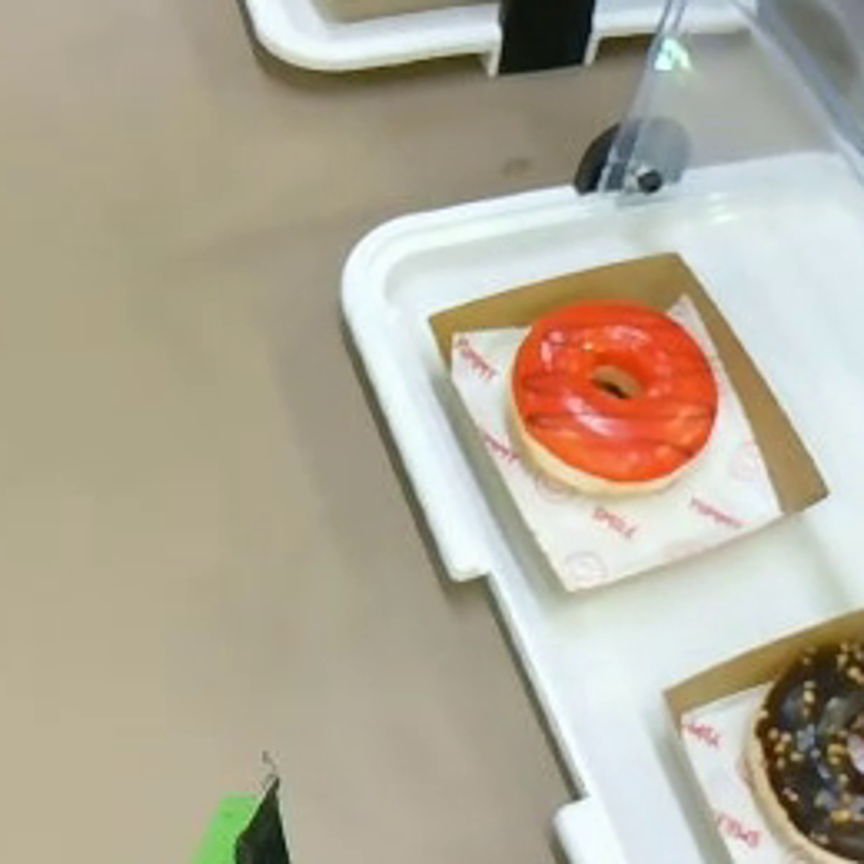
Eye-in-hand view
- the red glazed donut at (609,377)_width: 8.7 centimeters
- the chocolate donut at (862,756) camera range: 44.8 centimeters
